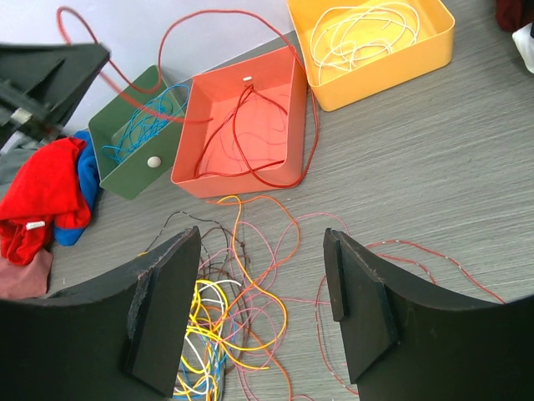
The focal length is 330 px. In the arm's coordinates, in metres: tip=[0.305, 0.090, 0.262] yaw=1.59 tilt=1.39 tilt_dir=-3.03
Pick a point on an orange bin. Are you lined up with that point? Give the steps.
Orange bin: at (338, 88)
Going straight down, the gripper lands at: (370, 317)
Error right in the image ≈ 0.008 m (as if seen from straight overhead; perspective puts the point's pixel left of the landing spot)
Error up in the image ≈ 0.280 m
Image right, in the arm's axes = (cos(yaw), sin(yaw)) = (cos(1.59), sin(1.59)) = (-0.019, 1.000)
Image up, in the arm's axes = (-sin(yaw), cos(yaw)) = (-1.000, -0.019)
Move = error right · image right + error up · image up = 0.008 · (-0.019, 1.000) + 0.280 · (-1.000, -0.019) = (-0.280, 0.003) m
Target = tip + move = (0.305, 0.090) + (-0.280, 0.003) = (0.025, 0.093) m
Length of the move = √((-0.280)² + 0.003²) = 0.280 m
Lined up (within 0.02 m)? 0.280 ≥ 0.02, so no
